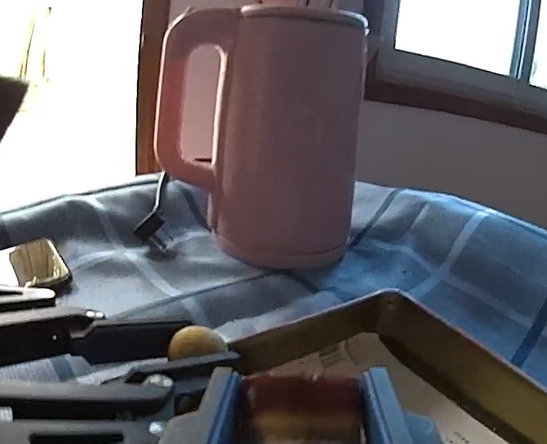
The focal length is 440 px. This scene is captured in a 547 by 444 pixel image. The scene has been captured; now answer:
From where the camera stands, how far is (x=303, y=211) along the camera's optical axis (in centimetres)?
37.9

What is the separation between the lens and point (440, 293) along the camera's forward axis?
0.354m

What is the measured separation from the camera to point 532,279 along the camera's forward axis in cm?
33.6

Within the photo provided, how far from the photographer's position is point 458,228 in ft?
1.317

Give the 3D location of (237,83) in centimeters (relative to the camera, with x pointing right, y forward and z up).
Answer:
(-3.2, 35.9, 11.9)

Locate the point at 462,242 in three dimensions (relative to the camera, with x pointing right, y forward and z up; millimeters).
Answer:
(181, 388, -17)

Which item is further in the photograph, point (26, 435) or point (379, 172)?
point (379, 172)

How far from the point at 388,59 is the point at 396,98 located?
4.68 inches

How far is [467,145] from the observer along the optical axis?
1.253 meters

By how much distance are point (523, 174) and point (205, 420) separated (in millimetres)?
1547

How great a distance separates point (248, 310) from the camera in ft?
1.047

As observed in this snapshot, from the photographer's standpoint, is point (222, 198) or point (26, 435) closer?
point (26, 435)

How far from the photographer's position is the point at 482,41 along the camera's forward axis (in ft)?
4.045

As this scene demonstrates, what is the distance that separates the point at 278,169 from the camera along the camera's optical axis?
0.369 meters

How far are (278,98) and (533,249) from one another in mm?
271

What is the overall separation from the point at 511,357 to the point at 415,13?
1164 mm

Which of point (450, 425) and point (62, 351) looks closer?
point (62, 351)

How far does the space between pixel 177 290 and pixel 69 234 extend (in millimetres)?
141

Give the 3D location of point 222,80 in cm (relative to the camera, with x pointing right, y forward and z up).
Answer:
(-4.6, 37.2, 12.7)

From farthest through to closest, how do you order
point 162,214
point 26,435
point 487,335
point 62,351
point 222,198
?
point 162,214 → point 222,198 → point 487,335 → point 62,351 → point 26,435

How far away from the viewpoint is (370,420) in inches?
3.78

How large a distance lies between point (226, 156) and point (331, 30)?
0.470ft

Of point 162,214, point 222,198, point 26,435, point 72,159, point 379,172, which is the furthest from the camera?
point 72,159
